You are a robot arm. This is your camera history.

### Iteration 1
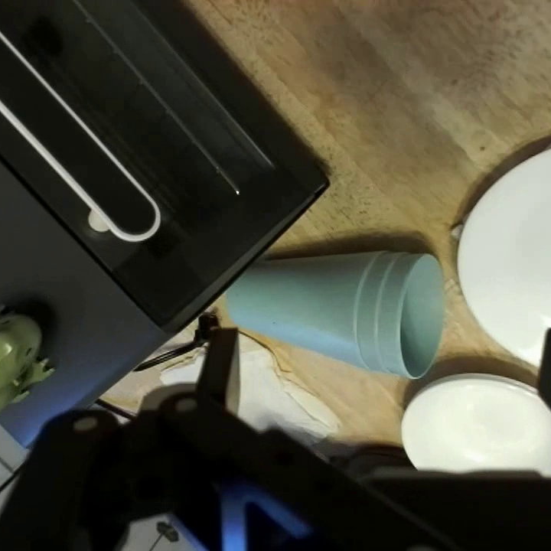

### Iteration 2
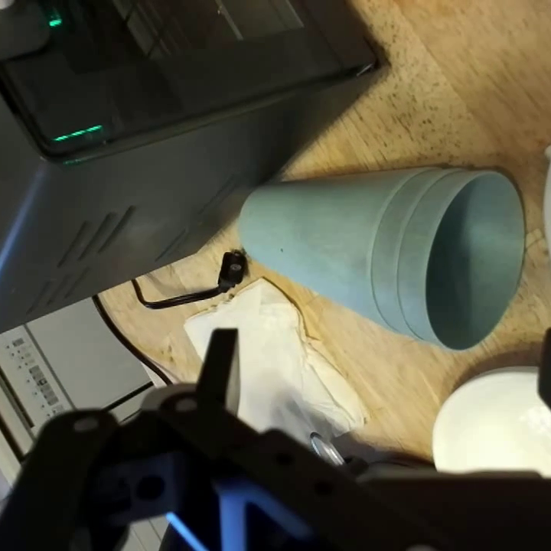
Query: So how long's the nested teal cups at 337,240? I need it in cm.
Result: 16.7
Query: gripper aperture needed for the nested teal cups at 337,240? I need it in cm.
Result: 7.9
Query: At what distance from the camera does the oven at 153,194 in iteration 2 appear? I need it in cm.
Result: 27.9
